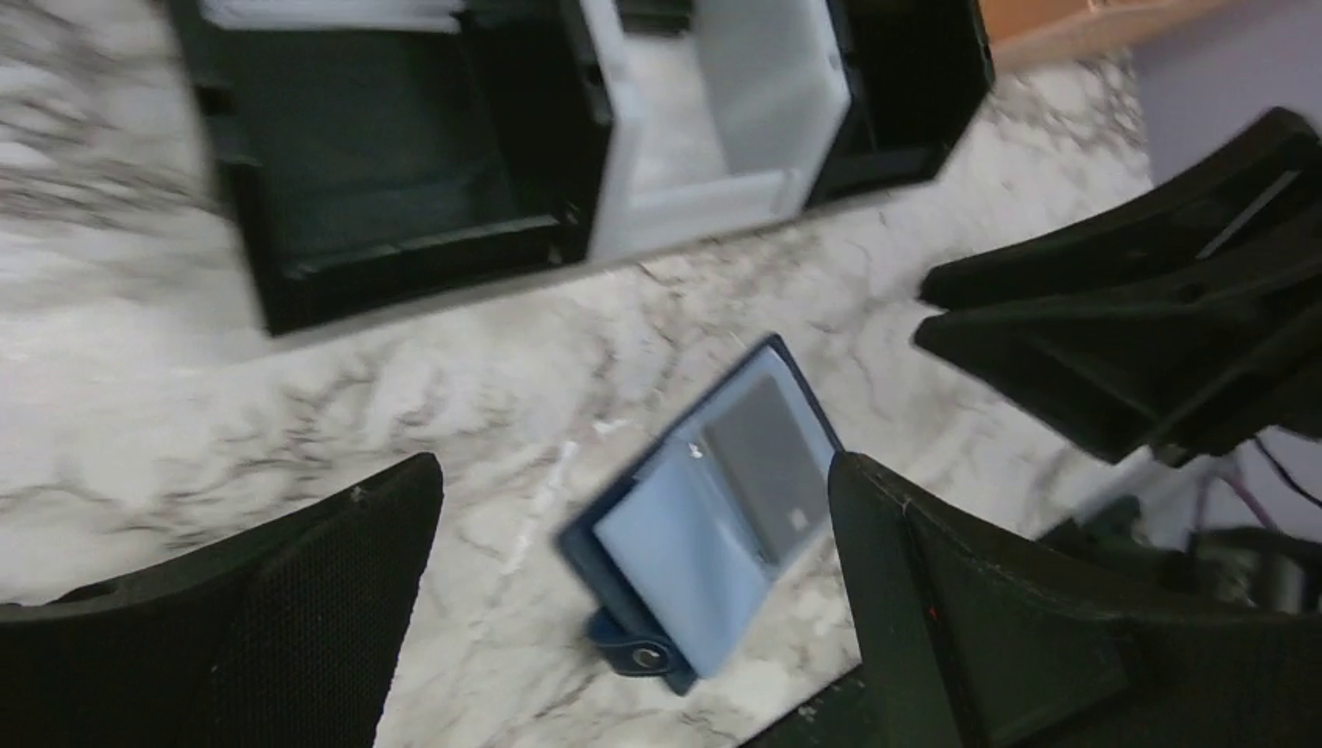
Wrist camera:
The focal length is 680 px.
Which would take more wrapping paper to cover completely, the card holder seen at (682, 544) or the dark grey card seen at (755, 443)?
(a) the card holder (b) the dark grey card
(a) the card holder

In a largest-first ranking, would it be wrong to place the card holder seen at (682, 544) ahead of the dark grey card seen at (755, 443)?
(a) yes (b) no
(b) no

